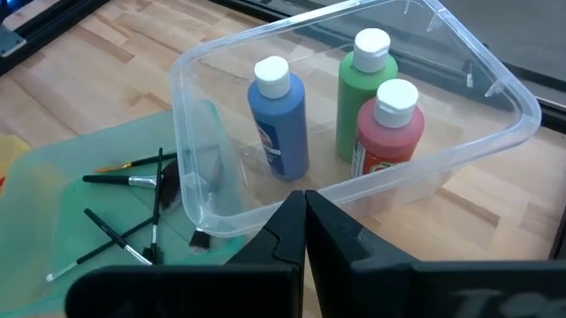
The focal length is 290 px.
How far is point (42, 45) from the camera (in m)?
0.570
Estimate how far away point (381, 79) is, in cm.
24.3
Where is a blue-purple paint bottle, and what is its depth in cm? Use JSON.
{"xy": [276, 91], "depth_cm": 23.6}
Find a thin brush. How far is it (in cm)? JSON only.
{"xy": [148, 160], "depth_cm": 39.1}
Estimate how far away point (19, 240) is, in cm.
31.9
